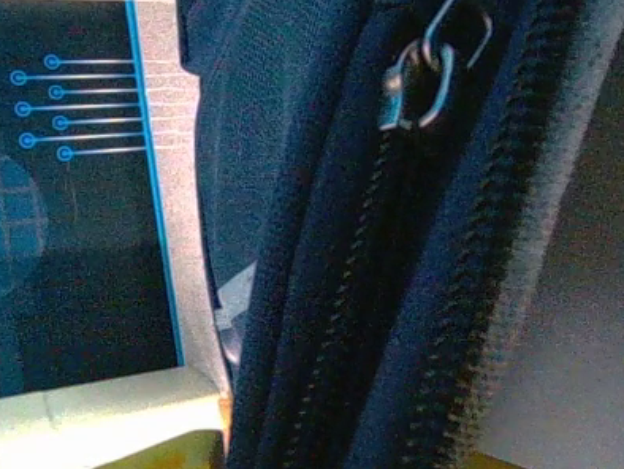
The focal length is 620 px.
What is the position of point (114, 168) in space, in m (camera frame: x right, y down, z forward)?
(-0.240, -0.080, 0.745)

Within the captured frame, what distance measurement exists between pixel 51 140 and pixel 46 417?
0.33m

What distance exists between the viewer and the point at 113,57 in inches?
29.68

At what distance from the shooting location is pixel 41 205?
0.70 metres

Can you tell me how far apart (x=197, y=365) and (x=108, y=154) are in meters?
0.28

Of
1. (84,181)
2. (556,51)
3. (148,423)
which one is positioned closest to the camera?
(556,51)

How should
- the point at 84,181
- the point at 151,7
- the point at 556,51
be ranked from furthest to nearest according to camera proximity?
1. the point at 84,181
2. the point at 151,7
3. the point at 556,51

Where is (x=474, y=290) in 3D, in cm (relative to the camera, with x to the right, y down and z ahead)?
(1.6, 0.6, 6.2)

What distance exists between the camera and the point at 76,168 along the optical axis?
725 mm

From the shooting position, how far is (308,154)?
0.08 metres

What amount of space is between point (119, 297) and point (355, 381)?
703mm

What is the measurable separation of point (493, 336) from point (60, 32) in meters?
0.78

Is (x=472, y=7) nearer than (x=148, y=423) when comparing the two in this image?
Yes

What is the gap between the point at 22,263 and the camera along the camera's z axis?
69.0 cm

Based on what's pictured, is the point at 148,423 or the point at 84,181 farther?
the point at 84,181

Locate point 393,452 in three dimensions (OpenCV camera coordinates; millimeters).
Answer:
(8, 22, 62)

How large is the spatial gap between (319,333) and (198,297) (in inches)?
21.66

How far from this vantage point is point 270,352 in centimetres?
7.8

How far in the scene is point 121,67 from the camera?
0.76m

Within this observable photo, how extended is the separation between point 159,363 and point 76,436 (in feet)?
0.74

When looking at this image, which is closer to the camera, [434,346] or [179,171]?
[434,346]

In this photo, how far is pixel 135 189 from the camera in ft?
2.47

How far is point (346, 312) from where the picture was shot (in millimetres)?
73
